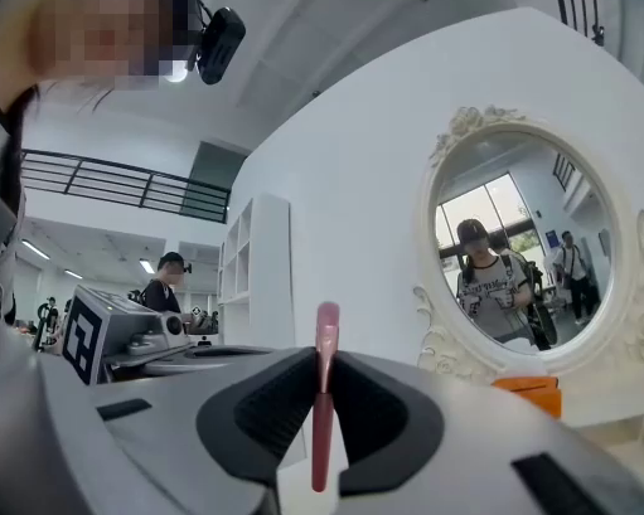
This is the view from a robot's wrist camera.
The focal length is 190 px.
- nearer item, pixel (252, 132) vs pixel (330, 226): Pixel (330, 226).
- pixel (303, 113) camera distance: 1.445m.
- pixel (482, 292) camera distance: 0.388m.
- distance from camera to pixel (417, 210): 0.506m.
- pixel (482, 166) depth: 0.403m.
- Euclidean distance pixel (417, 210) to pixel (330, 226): 0.457m.
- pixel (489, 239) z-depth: 0.397m.
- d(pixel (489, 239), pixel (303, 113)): 1.731m.
